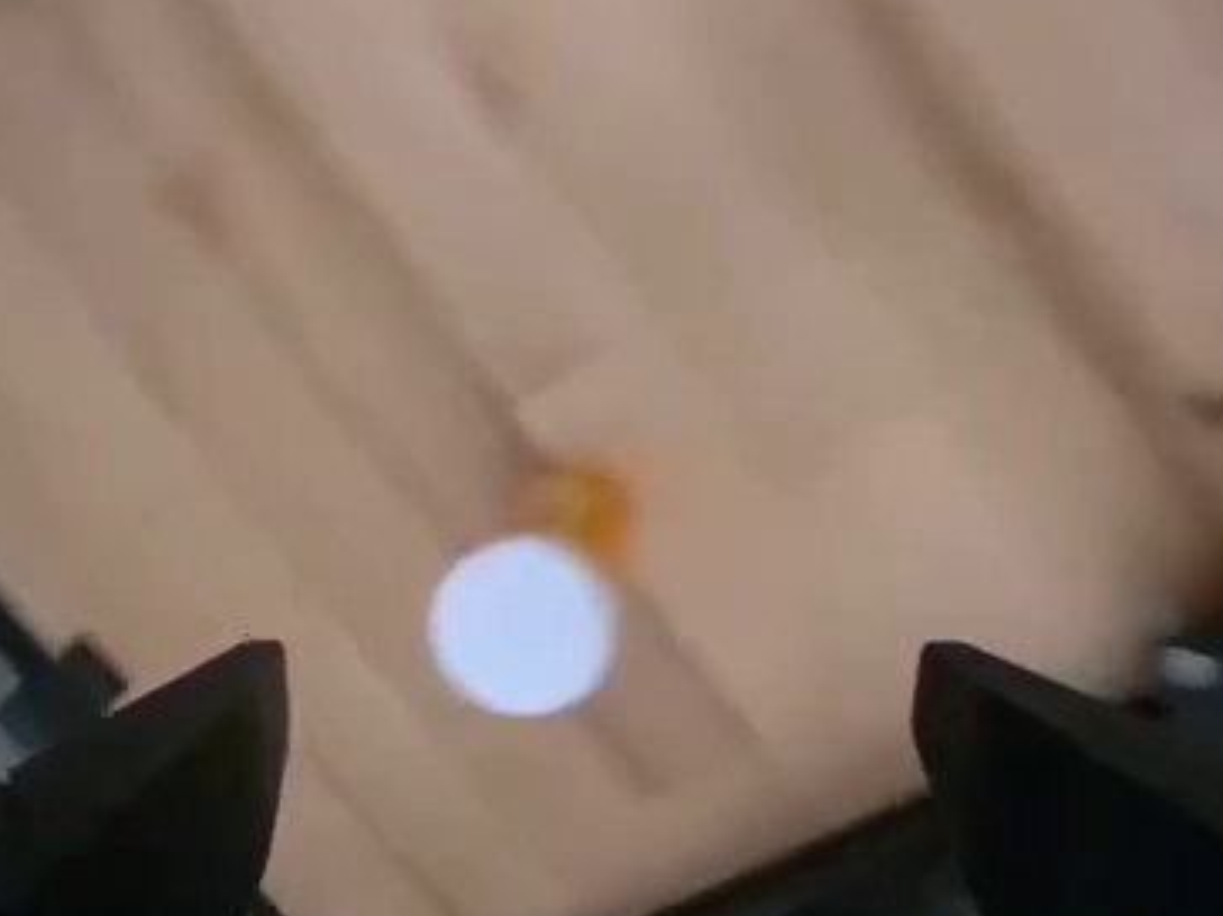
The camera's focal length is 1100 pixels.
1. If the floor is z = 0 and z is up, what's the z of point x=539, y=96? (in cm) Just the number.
0.0
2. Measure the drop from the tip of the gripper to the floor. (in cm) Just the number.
19.5
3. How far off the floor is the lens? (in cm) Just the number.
29.0
